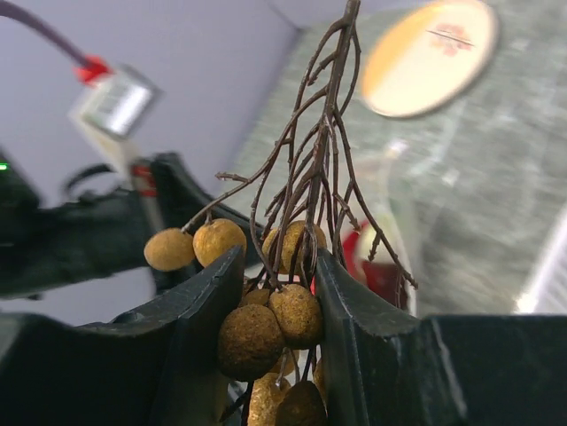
The depth of the point at x=367, y=269 is 14.9 inches.
distance from the point at x=453, y=299 to the point at x=63, y=272 is roughly 14.8 inches
The vector from the point at x=367, y=269 to the point at x=14, y=122 has a length of 25.1 inches.
Of the point at x=453, y=299 and the point at x=63, y=272, the one in front from the camera's view is the point at x=63, y=272.
Looking at the point at x=541, y=99 and the point at x=14, y=122, the one further back is the point at x=14, y=122.
